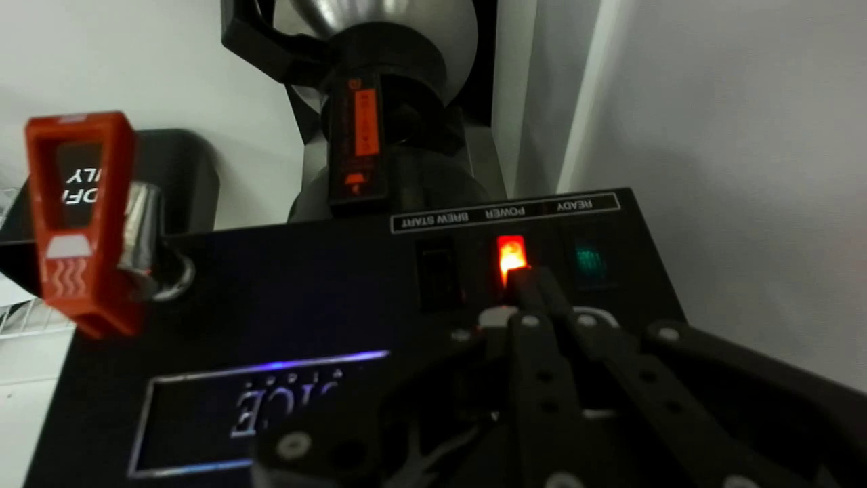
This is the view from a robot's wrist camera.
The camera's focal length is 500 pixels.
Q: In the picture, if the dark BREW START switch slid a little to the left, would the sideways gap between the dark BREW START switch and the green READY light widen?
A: Yes
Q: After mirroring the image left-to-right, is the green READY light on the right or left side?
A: Left
